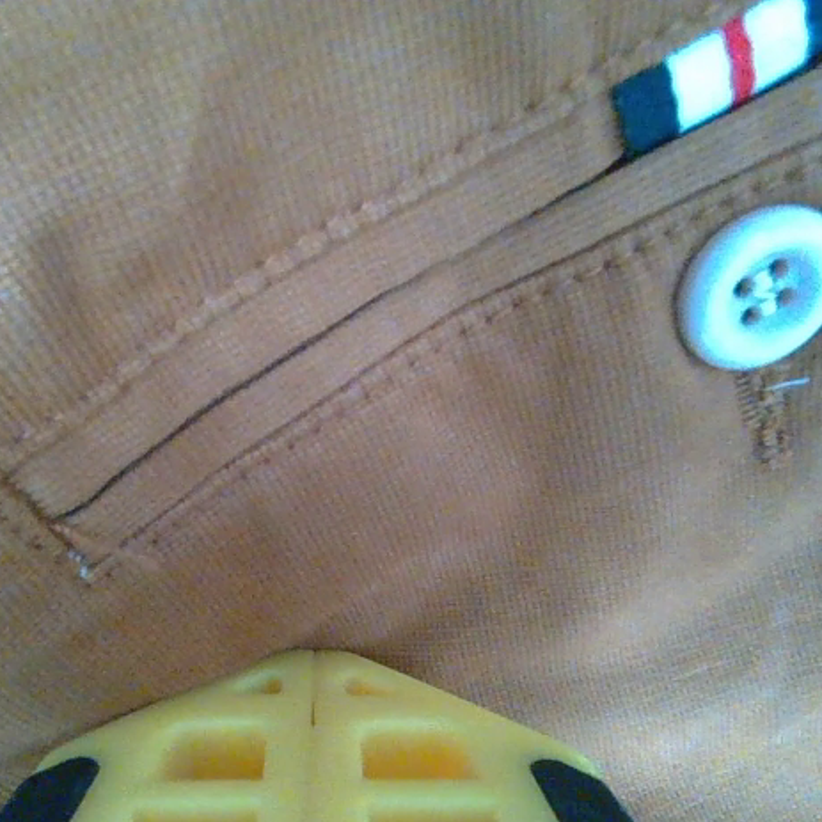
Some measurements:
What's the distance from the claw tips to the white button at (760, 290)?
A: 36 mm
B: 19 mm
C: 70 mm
C

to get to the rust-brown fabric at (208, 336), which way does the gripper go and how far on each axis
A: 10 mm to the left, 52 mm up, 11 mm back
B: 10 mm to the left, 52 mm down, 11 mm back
A

